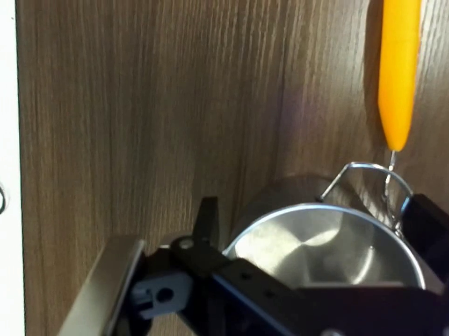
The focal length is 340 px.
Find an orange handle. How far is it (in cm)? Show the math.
Pixel: (400, 45)
Edges: (379, 73), (414, 75)
Span in pixels = sqrt((414 - 379)^2 + (75 - 73)^2) = 35 px
True span: about 1.8 cm
Distance = focal length * true span / span in pixels = 340 * 1.8 / 35 = 17.5 cm
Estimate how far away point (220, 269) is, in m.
0.093
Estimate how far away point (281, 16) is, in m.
0.189
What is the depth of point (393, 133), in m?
0.190
